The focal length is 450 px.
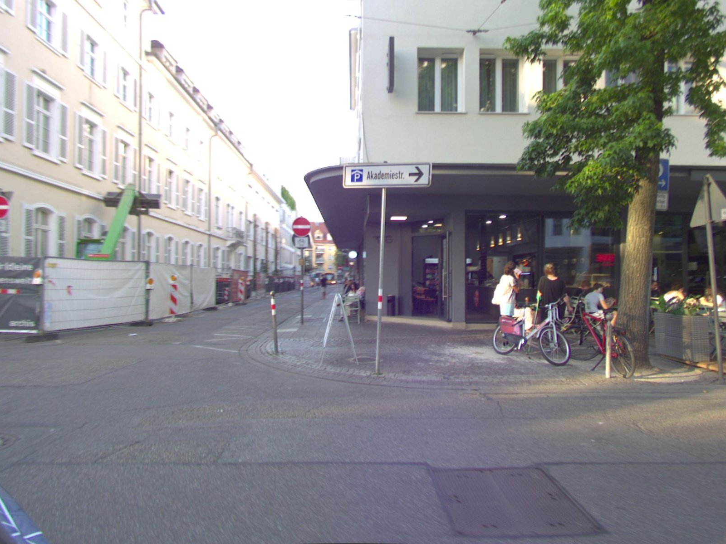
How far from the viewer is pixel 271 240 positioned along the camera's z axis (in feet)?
209

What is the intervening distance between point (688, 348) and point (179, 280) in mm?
14893

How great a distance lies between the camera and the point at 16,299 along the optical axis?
35.1 feet

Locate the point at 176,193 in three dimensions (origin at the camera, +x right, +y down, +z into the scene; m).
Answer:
(-11.81, -4.85, 28.38)

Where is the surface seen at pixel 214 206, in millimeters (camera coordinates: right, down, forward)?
(-12166, -5201, 36977)

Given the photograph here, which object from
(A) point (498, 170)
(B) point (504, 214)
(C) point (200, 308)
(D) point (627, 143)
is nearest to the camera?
(D) point (627, 143)

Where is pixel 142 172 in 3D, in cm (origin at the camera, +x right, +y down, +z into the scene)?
(-1166, -508, 2368)

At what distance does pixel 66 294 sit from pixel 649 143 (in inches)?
504

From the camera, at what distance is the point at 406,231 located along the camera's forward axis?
540 inches

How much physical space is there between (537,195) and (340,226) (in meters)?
9.05

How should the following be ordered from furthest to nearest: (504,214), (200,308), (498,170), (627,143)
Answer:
(200,308) > (504,214) > (498,170) > (627,143)

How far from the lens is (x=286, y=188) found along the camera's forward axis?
76.2 m

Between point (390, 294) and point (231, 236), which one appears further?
point (231, 236)

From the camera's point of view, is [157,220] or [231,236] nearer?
[157,220]

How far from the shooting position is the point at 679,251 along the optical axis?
24460mm

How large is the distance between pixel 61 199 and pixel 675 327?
64.4 ft

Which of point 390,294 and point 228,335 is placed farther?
point 390,294

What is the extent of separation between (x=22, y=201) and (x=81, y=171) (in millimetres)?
3645

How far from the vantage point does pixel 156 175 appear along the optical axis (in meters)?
25.5

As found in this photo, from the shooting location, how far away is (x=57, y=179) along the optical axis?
16.9 metres

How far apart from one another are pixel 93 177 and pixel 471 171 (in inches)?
665

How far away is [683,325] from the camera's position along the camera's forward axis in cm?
782

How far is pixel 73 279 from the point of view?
11.5m
